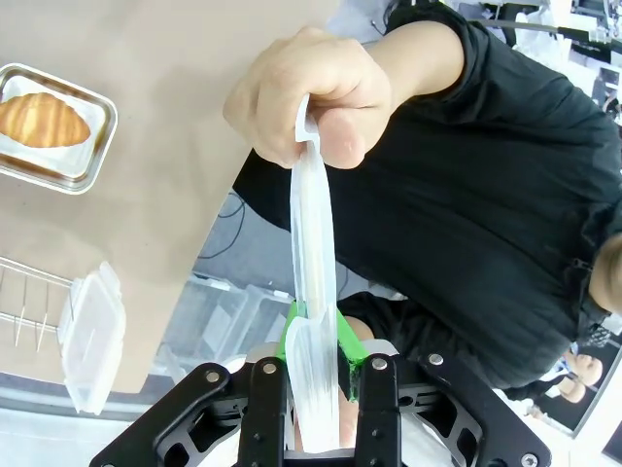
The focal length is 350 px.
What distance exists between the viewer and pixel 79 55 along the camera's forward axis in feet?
1.141

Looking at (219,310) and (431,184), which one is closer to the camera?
(431,184)

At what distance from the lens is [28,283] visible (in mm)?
404

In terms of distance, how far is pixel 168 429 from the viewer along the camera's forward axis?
80 mm

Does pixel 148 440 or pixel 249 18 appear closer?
pixel 148 440

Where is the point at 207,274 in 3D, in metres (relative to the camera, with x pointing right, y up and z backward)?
(-0.499, -0.164, -1.655)

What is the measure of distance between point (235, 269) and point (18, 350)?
134.8cm

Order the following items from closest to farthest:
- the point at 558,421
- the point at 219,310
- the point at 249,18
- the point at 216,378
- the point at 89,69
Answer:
the point at 216,378 → the point at 89,69 → the point at 249,18 → the point at 219,310 → the point at 558,421

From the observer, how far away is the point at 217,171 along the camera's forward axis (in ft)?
1.806

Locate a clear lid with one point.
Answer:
[313, 234]

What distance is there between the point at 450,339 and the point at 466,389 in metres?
0.382

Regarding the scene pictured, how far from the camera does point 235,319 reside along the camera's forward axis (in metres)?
1.708

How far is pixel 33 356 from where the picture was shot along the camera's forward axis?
43.3 centimetres

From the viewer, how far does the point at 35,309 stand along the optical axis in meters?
0.421

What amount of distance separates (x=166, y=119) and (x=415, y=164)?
1.181 feet

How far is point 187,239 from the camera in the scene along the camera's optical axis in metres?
0.562

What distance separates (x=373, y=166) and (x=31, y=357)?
635 millimetres

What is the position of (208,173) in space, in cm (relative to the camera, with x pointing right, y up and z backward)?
(-16.4, 10.6, -54.2)
